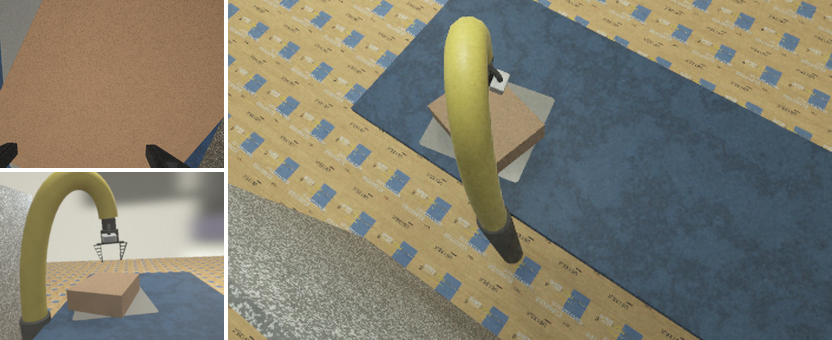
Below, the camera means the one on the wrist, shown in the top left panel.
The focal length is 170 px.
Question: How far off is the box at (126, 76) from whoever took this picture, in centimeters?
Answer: 16.1 cm

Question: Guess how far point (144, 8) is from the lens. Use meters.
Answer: 0.148 m

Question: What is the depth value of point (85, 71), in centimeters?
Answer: 15.9 cm

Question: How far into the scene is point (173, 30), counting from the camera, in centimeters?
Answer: 15.3 cm

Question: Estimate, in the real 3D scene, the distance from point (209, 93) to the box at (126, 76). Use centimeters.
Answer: 8.2 cm

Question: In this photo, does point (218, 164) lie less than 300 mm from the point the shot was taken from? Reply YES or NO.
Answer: NO

